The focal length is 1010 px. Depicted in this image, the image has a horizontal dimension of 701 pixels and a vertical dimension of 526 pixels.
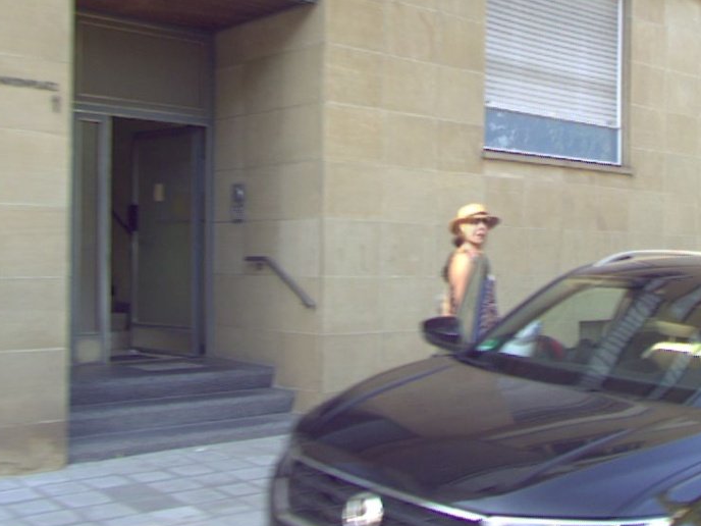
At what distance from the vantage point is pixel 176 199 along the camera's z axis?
9.55 metres

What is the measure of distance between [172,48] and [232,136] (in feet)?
2.97

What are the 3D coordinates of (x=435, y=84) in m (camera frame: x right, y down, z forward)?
(0.75, -1.52, 8.93)

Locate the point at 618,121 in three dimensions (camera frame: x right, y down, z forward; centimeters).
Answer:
(293, -147, 1101)

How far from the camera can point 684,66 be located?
460 inches

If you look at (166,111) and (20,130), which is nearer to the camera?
(20,130)

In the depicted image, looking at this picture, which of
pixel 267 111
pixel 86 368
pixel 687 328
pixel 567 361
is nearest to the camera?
pixel 567 361

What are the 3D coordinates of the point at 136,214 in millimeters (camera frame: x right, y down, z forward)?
(-2057, -448, 9738)

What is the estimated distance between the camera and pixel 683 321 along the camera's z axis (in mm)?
4932

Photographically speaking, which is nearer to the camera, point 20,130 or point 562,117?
point 20,130

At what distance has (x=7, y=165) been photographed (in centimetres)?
640

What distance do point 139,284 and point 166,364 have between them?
1911mm

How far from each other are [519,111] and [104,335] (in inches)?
175

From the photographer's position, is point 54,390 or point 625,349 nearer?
point 625,349

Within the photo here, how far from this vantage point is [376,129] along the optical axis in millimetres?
8477

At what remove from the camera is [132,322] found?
9876mm

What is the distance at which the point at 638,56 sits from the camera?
434 inches

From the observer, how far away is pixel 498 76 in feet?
31.8

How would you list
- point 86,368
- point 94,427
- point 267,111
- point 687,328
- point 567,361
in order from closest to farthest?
point 567,361
point 687,328
point 94,427
point 86,368
point 267,111

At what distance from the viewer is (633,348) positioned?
5.24 metres

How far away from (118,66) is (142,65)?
228 mm

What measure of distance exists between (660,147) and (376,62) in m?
4.37

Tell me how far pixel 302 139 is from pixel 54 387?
2.90 m
